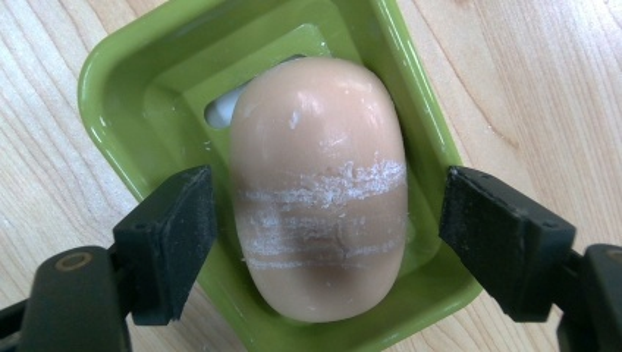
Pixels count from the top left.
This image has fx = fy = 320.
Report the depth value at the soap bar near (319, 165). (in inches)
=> 3.2 inches
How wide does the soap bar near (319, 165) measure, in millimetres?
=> 48 millimetres
